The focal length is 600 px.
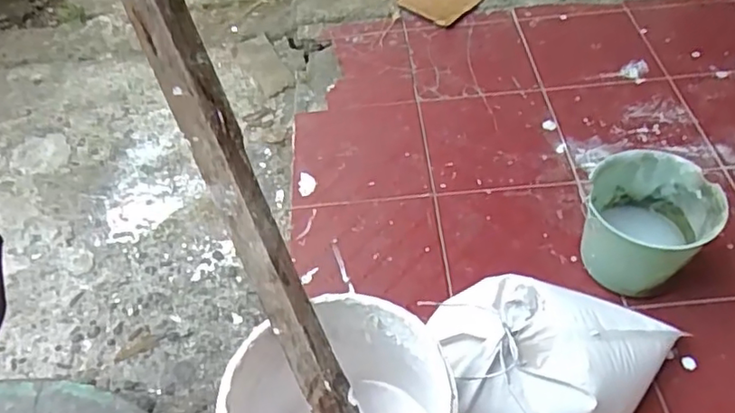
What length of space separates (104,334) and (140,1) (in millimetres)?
503

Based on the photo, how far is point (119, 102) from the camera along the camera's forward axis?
1.13 m

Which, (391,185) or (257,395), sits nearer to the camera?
(257,395)

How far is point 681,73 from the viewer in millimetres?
994

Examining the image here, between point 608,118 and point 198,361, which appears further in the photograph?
point 608,118

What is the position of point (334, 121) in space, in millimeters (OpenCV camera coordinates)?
(-54, -138, 973)

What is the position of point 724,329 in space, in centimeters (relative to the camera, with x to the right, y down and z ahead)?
(41.2, 14.2, 68.7)

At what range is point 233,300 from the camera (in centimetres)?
80.2

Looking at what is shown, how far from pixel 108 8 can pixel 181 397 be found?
952mm

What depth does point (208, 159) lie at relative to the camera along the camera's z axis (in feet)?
1.53

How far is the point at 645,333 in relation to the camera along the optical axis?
2.063 ft

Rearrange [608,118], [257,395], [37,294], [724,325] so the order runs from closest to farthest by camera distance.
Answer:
[257,395] < [724,325] < [37,294] < [608,118]

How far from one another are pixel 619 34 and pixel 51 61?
1120 millimetres

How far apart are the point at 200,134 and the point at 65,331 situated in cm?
48.7

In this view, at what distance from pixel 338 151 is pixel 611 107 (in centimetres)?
43.9

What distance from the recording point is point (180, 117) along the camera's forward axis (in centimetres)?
46.7

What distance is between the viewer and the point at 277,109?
1046mm

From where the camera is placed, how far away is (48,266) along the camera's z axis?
87.6 centimetres

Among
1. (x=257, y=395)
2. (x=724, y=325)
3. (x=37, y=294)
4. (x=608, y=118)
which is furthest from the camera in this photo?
(x=608, y=118)

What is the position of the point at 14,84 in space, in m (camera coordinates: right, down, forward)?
(-0.717, -0.248, 1.236)

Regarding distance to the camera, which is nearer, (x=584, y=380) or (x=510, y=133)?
(x=584, y=380)

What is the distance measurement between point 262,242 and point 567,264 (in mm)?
439

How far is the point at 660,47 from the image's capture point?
1.03m
